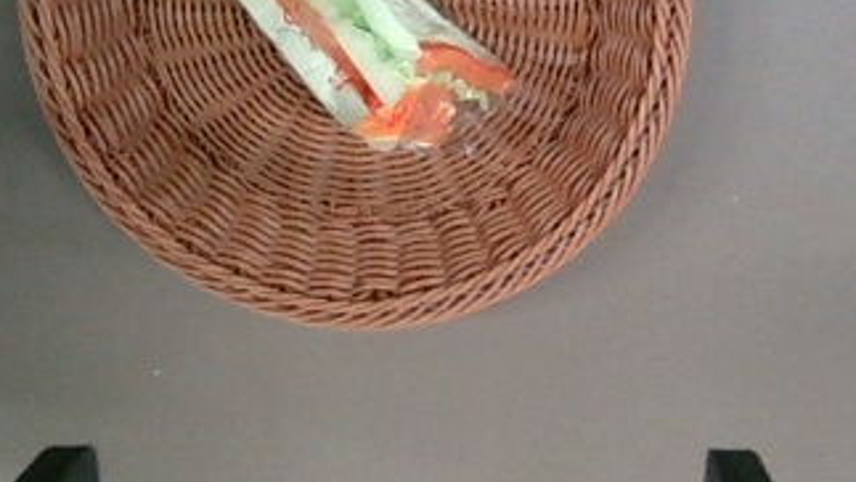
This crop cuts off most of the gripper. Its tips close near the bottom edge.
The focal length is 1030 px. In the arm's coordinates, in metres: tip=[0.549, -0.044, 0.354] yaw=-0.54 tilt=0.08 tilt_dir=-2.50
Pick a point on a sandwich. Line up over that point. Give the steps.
Sandwich: at (353, 11)
Spot straight below the gripper: (473, 101)
Gap right in the picture ~ -0.045 m
Gap up in the picture ~ 0.043 m
Picture right, in the arm's axes = (cos(yaw), sin(yaw)) = (cos(-0.54), sin(-0.54)) = (0.858, -0.514)
Picture up, in the arm's axes = (-sin(yaw), cos(yaw)) = (0.514, 0.858)
Move = gap right * picture right + gap up * picture up = -0.045 * (0.858, -0.514) + 0.043 * (0.514, 0.858) = (-0.017, 0.060) m
Goal = tip + move = (0.549, -0.044) + (-0.017, 0.060) = (0.532, 0.016) m
Distance to move = sqrt((-0.017)**2 + 0.060**2) = 0.062 m
Already lined up (within 0.02 m)? 0.062 >= 0.02, so no
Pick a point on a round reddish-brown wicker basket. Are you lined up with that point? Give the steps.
Round reddish-brown wicker basket: at (162, 202)
Spot straight below the gripper: (473, 101)
Gap right in the picture ~ -0.148 m
Gap up in the picture ~ -0.053 m
Picture right, in the arm's axes = (cos(yaw), sin(yaw)) = (cos(-0.54), sin(-0.54)) = (0.858, -0.514)
Picture up, in the arm's axes = (-sin(yaw), cos(yaw)) = (0.514, 0.858)
Move = gap right * picture right + gap up * picture up = -0.148 * (0.858, -0.514) + (-0.053) * (0.514, 0.858) = (-0.154, 0.031) m
Goal = tip + move = (0.549, -0.044) + (-0.154, 0.031) = (0.395, -0.013) m
Distance to move = sqrt((-0.154)**2 + 0.031**2) = 0.157 m
Lined up (within 0.02 m)? 0.157 >= 0.02, so no
